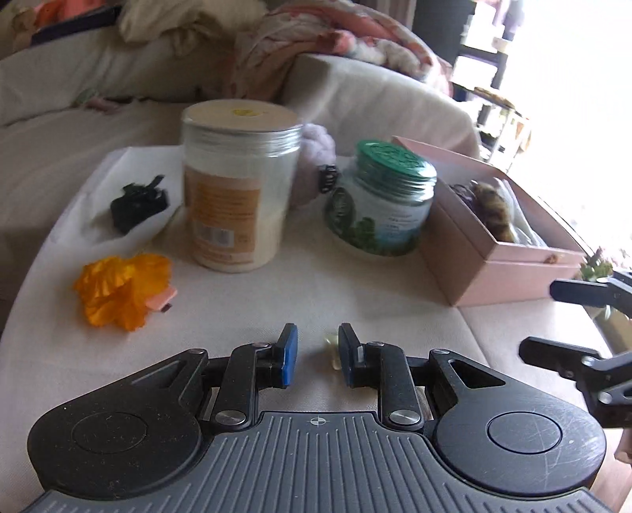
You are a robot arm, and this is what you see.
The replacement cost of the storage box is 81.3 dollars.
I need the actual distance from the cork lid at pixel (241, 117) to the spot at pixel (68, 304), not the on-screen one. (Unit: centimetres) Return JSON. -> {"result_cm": 16.3}
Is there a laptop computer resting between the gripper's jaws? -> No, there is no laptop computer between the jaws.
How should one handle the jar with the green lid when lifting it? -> Grip its sides firmly and keep it upright.
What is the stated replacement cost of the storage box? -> The stated replacement cost is 81.3 dollars.
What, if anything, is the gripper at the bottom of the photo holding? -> The gripper is not holding anything, as its jaws are open.
